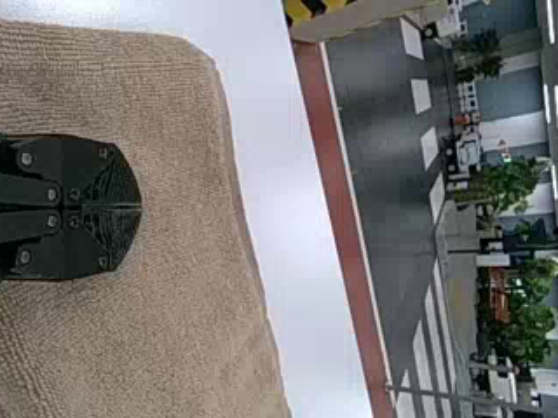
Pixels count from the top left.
The point at column 394, row 335 — depth?
3.74 m
Nearer to camera: the point at column 367, row 60, or the cloth at column 185, row 157?
The cloth at column 185, row 157
Which one is more in the foreground, the point at column 405, row 162 or the point at column 438, row 246?
The point at column 405, row 162
